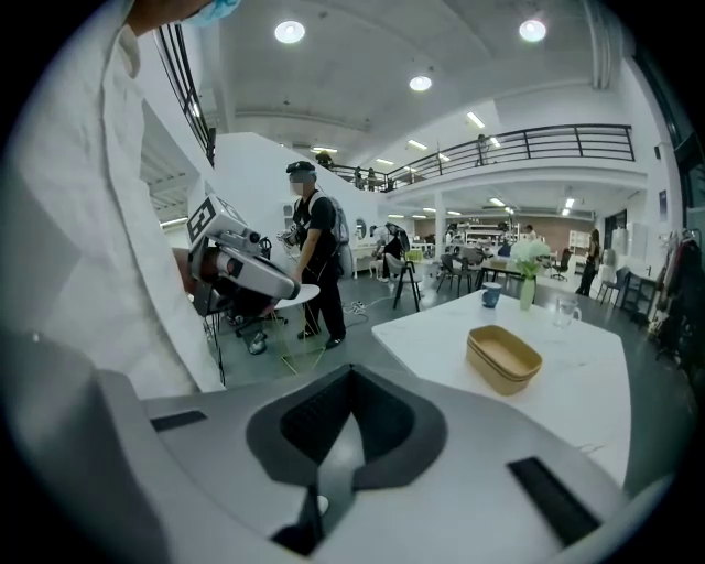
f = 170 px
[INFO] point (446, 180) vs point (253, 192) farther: Point (446, 180).
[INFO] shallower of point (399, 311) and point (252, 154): Point (399, 311).
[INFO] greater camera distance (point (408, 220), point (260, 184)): Point (408, 220).
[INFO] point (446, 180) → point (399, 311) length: 3.63 m.
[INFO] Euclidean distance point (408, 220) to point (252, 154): 4.73 m.
